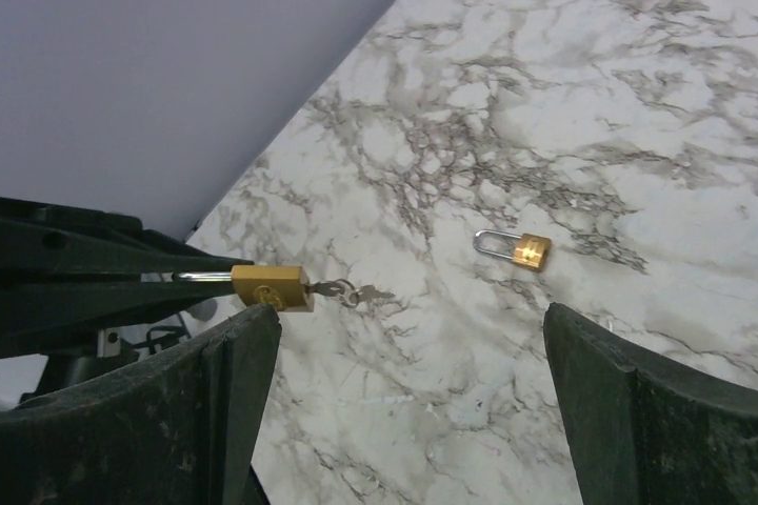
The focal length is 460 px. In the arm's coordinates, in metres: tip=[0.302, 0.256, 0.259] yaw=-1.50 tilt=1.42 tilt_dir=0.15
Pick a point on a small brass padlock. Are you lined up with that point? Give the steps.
Small brass padlock: pixel (533, 246)
Where the gripper would land if lowered straight down: (566, 430)
Error right in the image ≈ -0.001 m
Error up in the image ≈ 0.150 m
Image right, in the arm's axes = (cos(yaw), sin(yaw)) = (cos(-1.50), sin(-1.50)) = (0.071, -0.997)
Image up, in the arm's axes = (-sin(yaw), cos(yaw)) = (0.997, 0.071)
Move = error right × image right + error up × image up = -0.001 × (0.071, -0.997) + 0.150 × (0.997, 0.071) = (0.149, 0.012) m
Target = tip + move = (0.302, 0.256) + (0.149, 0.012) = (0.451, 0.268) m
Distance to move = √(0.149² + 0.012²) = 0.149 m
Lined up (within 0.02 m)? 0.149 ≥ 0.02, so no
